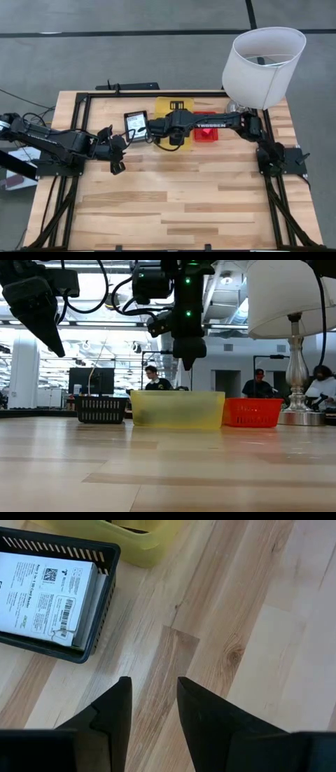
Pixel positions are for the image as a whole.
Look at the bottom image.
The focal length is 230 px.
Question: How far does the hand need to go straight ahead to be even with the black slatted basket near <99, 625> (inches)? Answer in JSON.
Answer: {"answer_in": 4.1}

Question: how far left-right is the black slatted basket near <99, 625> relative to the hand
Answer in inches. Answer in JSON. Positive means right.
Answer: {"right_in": -1.7}

